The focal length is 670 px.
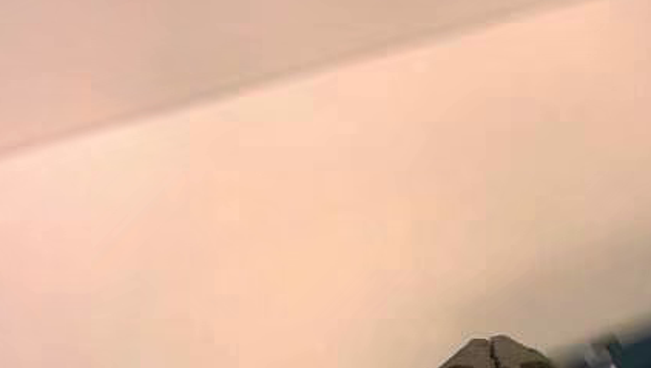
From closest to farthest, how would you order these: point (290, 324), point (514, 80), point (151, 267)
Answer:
point (290, 324) < point (151, 267) < point (514, 80)

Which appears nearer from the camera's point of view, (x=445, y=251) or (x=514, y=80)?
(x=445, y=251)

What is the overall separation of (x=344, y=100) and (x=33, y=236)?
0.961ft

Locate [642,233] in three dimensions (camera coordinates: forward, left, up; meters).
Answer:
(0.513, -0.260, -0.039)

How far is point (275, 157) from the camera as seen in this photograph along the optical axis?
0.621 metres

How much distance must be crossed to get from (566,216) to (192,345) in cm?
31.6

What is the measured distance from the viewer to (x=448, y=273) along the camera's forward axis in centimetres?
52.3

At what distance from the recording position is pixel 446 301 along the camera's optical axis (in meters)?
0.509

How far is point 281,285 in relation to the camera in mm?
543

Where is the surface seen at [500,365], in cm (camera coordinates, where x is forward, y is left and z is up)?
(11.5, -3.1, -3.3)

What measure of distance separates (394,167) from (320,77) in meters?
0.133

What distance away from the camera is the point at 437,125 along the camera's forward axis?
614 millimetres

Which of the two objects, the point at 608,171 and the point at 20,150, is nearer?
the point at 608,171

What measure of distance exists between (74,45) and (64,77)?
0.035 meters

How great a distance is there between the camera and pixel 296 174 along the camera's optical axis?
607 mm

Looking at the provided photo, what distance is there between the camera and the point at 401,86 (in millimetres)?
648

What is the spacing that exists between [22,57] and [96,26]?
0.065 meters

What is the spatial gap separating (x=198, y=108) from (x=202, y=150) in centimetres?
5.2

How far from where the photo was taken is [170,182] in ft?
2.045

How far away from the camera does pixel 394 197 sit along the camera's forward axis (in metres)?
0.575

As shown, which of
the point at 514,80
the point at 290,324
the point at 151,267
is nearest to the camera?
the point at 290,324

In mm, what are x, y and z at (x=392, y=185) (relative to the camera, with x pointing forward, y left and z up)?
(582, -60, -2)

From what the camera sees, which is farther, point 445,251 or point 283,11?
point 283,11
